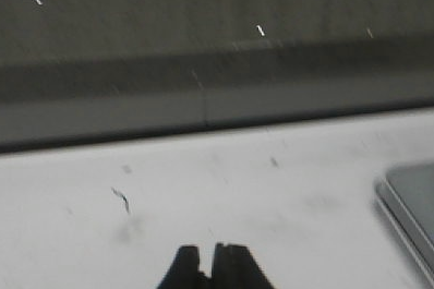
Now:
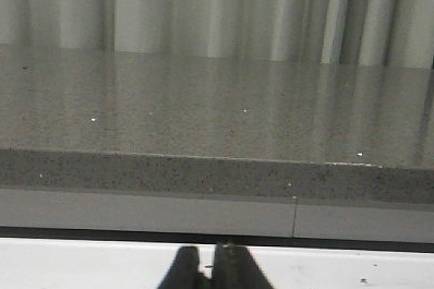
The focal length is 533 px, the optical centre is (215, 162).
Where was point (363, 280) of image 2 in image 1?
[274, 162]
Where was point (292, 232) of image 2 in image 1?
[205, 119]
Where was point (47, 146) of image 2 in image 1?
out of view
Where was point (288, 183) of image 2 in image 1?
[193, 74]
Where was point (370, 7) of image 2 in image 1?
out of view
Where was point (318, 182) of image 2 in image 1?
[225, 70]
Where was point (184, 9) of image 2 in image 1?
out of view
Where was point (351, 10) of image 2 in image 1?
out of view
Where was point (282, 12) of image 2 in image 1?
out of view
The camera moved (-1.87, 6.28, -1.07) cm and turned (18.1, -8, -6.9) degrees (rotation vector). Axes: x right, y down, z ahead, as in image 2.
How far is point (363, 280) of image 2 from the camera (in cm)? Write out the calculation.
Same point in image 1: (274, 162)
Lens distortion: small
Corrected for the turn = (274, 162) rotated by (-18.1, 8, 6.9) degrees = (346, 351)
Parallax in y = 351 - 280 = 71 px
Pixels from centre = 351 - 162 = 189 px
Depth = (focal length * move down - pixels from centre * move ahead) / parallax = (533 * 6.28 - 189 * (-1.07)) / 71 = (3347.24 - (-202.23)) / 71 = 3549.47 / 71 = 50.0 cm
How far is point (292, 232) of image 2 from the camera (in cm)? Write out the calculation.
Same point in image 1: (205, 119)
Lens distortion: small
Corrected for the turn = (205, 119) rotated by (-18.1, 8, 6.9) degrees = (276, 294)
Parallax in y = 294 - 232 = 62 px
Pixels from centre = 294 - 162 = 132 px
Depth = (focal length * move down - pixels from centre * move ahead) / parallax = (533 * 6.28 - 132 * (-1.07)) / 62 = (3347.24 - (-141.24)) / 62 = 3488.48 / 62 = 56.3 cm
